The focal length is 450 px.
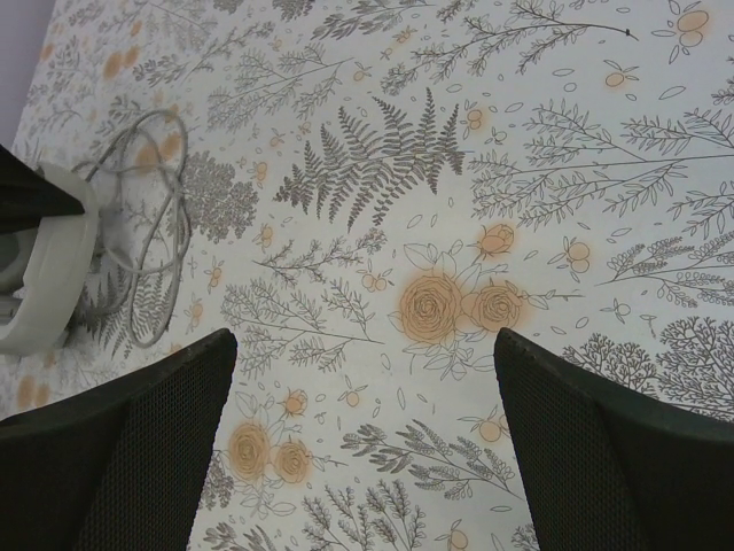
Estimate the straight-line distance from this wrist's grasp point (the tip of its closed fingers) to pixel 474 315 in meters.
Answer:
0.127

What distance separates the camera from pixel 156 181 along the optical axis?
0.455 meters

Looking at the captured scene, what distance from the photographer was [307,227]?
1.106 ft

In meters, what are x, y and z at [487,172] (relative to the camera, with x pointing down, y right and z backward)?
(-0.065, 0.073, -0.271)

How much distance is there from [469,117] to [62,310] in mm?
387

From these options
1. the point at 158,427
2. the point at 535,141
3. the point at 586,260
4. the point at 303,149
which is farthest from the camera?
the point at 303,149

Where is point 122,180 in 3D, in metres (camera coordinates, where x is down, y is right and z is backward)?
(-0.109, -0.269, -0.490)

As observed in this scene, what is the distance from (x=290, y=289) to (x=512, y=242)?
162mm

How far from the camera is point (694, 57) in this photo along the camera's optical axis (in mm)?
225

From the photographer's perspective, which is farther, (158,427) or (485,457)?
(485,457)

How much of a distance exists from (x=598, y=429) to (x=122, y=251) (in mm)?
487

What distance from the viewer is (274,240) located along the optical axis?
35.3 centimetres

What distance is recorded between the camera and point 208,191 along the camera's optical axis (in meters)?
0.408

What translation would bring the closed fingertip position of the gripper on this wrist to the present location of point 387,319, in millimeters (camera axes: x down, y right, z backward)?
(6, 14, -139)

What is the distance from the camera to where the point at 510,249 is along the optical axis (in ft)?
0.838

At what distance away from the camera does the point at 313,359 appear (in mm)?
312

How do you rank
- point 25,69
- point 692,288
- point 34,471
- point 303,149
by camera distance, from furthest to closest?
point 25,69 > point 303,149 > point 692,288 > point 34,471

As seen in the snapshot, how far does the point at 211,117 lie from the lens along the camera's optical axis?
42.7 centimetres

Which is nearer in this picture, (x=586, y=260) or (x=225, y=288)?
(x=586, y=260)

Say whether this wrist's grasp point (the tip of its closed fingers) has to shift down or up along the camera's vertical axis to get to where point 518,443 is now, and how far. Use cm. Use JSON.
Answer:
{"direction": "down", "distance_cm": 2.6}

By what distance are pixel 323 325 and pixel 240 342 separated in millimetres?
81

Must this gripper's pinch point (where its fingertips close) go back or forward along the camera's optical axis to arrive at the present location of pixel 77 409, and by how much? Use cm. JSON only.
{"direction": "back", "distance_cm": 6.9}

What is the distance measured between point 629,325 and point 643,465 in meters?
0.173

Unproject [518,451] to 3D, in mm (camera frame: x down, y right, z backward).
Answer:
(48, 42, -125)

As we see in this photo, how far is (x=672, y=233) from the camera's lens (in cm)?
21.6

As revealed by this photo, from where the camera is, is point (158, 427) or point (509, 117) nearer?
point (158, 427)

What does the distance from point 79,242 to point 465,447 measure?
0.372 meters
